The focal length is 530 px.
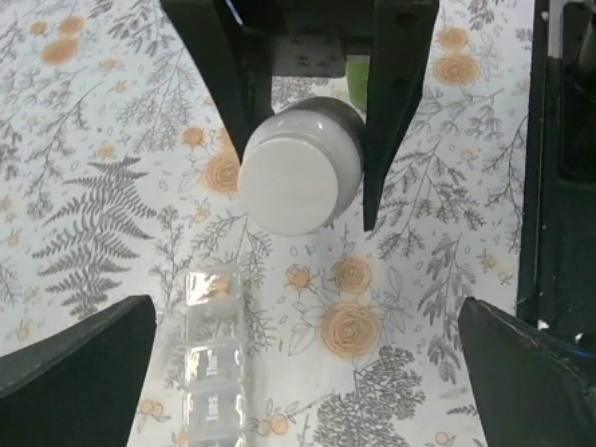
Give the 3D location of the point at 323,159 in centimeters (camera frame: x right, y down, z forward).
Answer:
(0.9, -2.3, 19.1)

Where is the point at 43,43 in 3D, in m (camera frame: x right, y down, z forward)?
(-0.271, -0.192, 0.573)

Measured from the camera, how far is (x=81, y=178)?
464 mm

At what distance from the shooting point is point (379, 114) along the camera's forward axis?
220 mm

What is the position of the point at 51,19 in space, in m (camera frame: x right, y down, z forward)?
(-0.272, -0.226, 0.594)

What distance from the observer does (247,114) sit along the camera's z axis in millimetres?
233

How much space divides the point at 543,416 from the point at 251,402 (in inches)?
10.63

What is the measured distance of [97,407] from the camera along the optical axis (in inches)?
4.37

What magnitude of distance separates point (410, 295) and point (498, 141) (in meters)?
0.155

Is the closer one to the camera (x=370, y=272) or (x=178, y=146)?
(x=370, y=272)

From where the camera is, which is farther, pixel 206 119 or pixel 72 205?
pixel 206 119

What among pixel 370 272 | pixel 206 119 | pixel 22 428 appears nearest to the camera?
pixel 22 428

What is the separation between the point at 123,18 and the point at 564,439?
0.599m

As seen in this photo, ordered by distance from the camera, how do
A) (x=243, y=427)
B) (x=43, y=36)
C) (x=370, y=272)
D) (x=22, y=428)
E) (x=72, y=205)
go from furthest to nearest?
(x=43, y=36) > (x=72, y=205) > (x=370, y=272) > (x=243, y=427) > (x=22, y=428)

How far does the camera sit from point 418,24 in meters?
0.184

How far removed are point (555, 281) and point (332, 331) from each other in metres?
0.157

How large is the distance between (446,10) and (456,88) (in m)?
0.105

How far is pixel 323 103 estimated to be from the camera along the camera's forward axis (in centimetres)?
24.1

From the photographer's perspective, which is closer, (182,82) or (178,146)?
(178,146)

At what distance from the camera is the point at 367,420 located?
32.3cm

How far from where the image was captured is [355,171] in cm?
21.2

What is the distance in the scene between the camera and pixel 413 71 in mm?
204

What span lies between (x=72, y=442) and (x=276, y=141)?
0.401 ft
